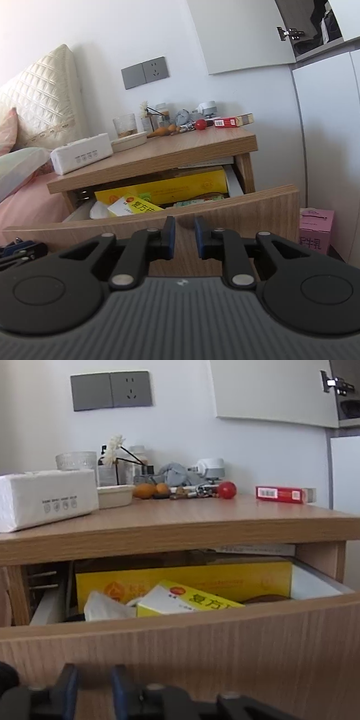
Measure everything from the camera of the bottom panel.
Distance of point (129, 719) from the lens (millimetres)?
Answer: 90 millimetres
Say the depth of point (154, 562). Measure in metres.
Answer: 0.393 metres
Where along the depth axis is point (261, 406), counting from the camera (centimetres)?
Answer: 75.8 centimetres
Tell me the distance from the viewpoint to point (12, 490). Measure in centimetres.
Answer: 31.2 centimetres
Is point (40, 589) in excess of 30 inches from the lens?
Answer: no
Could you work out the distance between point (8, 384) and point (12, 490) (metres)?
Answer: 0.510 metres
